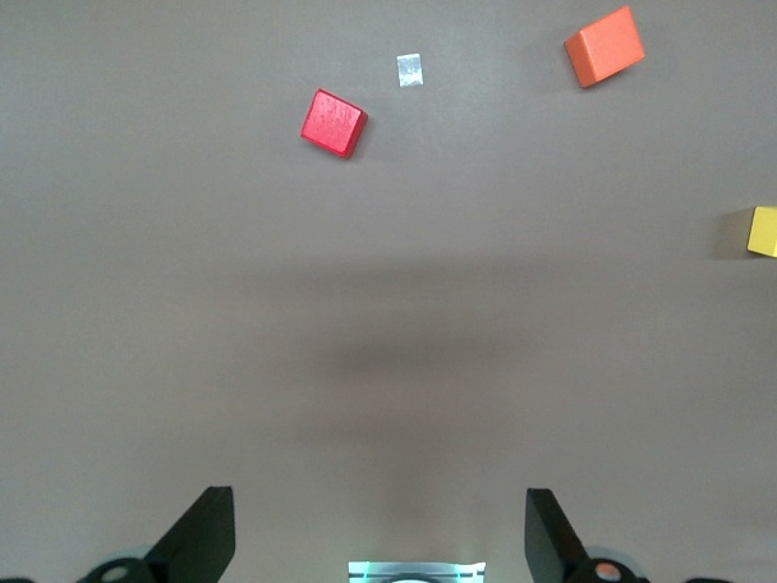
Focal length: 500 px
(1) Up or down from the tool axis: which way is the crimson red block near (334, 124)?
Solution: up
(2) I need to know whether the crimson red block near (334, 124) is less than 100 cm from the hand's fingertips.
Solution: yes
